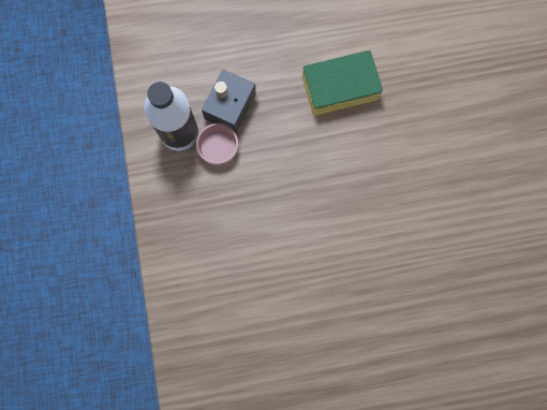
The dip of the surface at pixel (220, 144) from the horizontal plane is 0°.
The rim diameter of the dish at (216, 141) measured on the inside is 0.055 metres.
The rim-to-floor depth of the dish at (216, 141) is 0.020 metres.
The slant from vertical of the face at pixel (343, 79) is 90°.
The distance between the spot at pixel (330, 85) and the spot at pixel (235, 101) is 0.139 metres.
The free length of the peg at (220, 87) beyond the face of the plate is 0.020 metres.
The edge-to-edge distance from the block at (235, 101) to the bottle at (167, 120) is 0.013 metres.
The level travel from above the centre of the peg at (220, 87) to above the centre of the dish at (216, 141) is 0.070 metres.
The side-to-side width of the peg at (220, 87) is 0.017 metres.
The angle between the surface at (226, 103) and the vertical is 89°.
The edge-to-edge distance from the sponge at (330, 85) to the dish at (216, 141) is 0.118 metres.
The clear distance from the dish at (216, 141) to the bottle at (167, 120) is 0.005 metres.
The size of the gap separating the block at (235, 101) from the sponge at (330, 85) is 0.073 metres.
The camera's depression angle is 80°.
